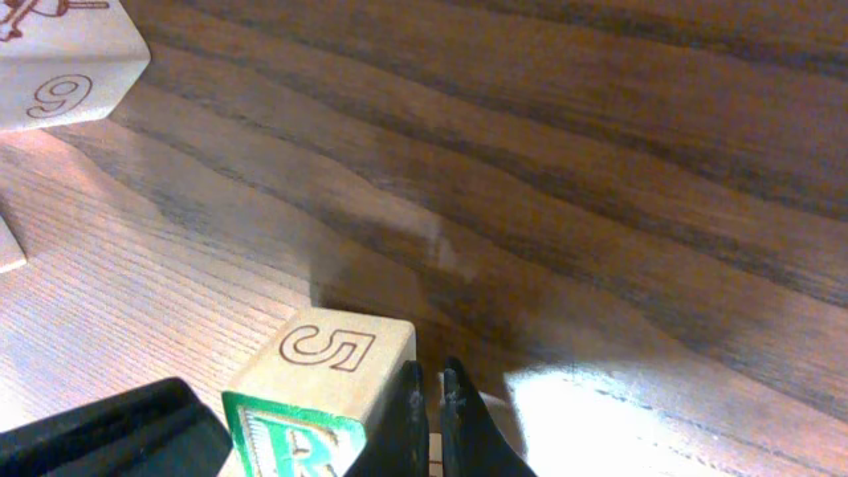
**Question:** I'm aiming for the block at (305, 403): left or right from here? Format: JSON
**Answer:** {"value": "left"}

